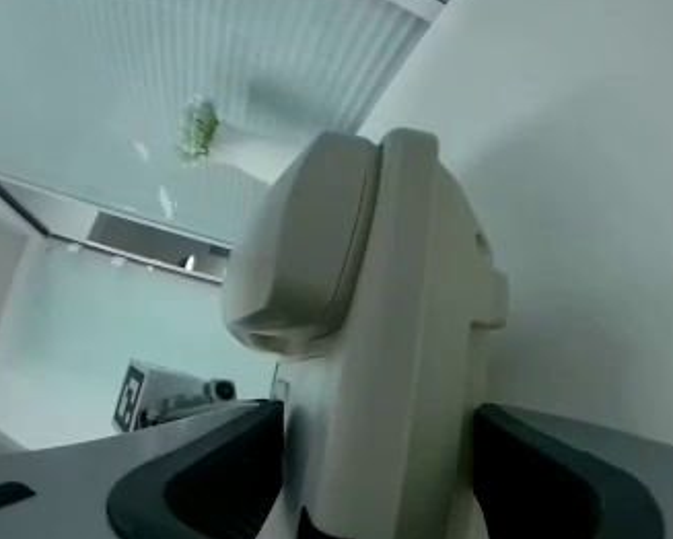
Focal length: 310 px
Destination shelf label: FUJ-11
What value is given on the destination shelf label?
FUJ-11

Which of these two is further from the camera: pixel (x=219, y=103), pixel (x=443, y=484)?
pixel (x=219, y=103)

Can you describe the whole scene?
An off-white plastic object with rounded edges is between two gripper fingers with black pads. Behind it are a plain white surface, a pale ribbed panel and something small with green and white parts like a plant. At the lower left is a light-coloured item with a black-and-white square marker on it.

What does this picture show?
A pale plastic object sits between the two dark-padded jaws of a gripper, in front of white and pale surfaces.

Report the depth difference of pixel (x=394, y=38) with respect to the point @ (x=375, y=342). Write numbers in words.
thirty-one centimetres

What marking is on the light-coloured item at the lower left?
A black-and-white square marker

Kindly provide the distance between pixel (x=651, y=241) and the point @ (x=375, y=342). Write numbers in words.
ten centimetres

